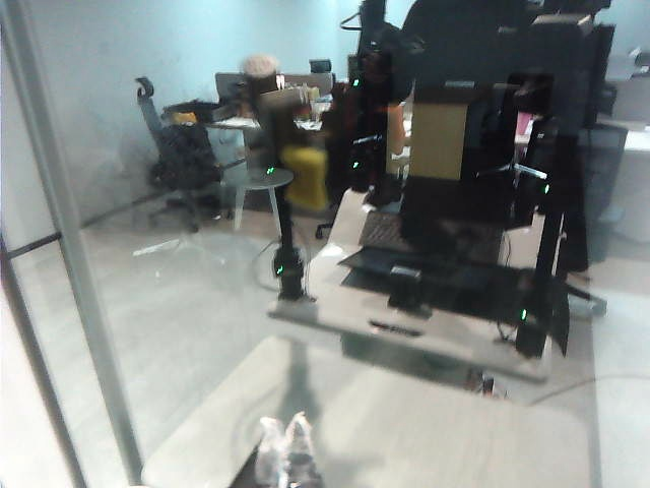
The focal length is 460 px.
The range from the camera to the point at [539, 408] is 938 millimeters.
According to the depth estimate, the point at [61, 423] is 717 millimeters from the camera.
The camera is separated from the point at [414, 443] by 855 millimeters.
